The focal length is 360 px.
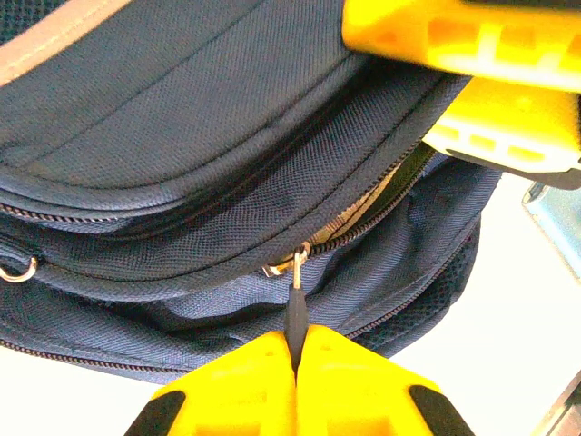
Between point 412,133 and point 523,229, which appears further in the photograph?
point 523,229

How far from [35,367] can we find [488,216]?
0.31 metres

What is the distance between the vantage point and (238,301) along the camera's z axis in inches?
5.45

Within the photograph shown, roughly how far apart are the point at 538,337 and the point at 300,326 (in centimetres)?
29.4

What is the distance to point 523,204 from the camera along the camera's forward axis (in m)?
0.30

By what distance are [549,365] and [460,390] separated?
98 mm

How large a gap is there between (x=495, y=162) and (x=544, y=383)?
27.3 cm

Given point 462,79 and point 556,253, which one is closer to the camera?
point 462,79

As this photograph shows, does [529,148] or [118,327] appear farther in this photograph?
[118,327]

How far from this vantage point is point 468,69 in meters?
0.07

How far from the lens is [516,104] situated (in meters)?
0.09

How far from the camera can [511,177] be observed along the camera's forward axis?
300 mm

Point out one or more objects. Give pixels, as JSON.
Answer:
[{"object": "zipper", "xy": [356, 232]}]

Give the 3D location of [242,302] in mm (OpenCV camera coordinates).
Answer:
(-19, 34, 139)

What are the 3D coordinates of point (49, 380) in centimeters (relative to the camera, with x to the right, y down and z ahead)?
(-11.0, 7.5, 16.1)

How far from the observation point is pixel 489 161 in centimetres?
10.6

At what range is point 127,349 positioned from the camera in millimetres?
129

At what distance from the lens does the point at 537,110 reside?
8.5 centimetres
